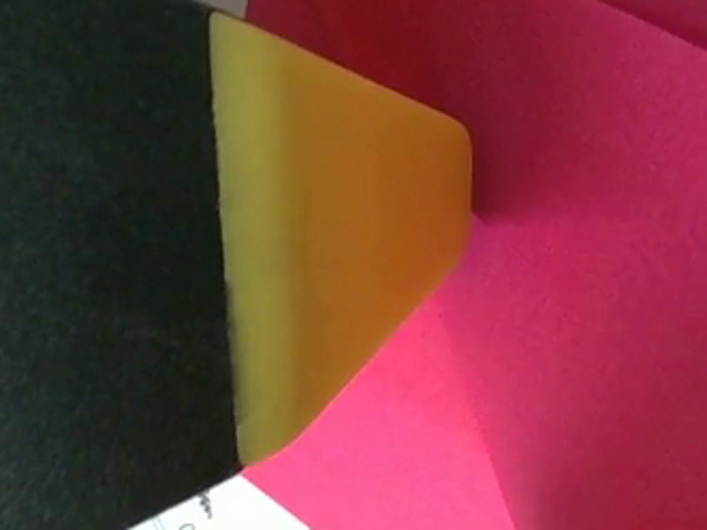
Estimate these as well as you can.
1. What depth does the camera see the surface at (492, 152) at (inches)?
Estimated at 3.9in.
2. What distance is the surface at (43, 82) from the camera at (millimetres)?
It's about 57mm away.
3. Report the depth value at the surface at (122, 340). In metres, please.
Looks like 0.062m.
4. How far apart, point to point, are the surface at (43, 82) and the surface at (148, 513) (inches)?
Just about 1.3in.
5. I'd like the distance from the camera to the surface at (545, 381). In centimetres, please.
I'd say 10.0cm.
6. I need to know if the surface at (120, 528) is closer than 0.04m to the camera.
No.
